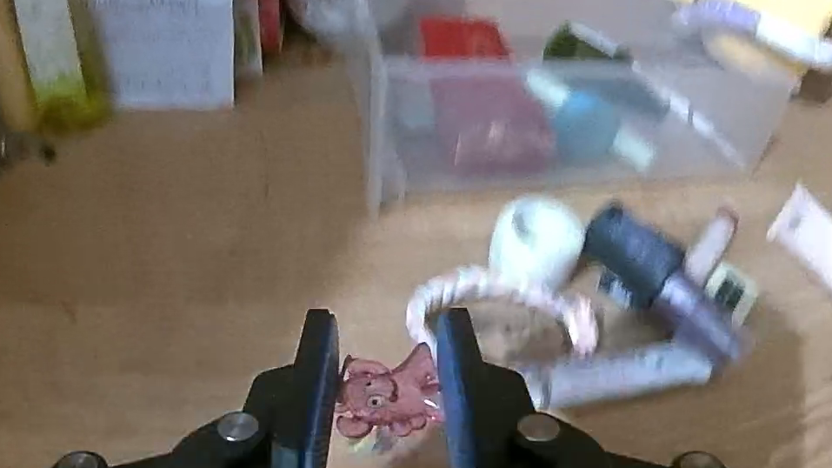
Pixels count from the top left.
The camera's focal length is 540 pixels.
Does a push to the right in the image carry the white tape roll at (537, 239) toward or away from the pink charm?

Away from.

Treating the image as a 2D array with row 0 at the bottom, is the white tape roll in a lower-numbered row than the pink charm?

No.

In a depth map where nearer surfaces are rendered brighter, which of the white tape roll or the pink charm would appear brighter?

The pink charm.

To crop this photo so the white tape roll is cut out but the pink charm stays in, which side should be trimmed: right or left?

Right.

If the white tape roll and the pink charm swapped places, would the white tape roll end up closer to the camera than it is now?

Yes.

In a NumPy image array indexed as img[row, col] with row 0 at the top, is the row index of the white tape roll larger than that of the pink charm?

No.

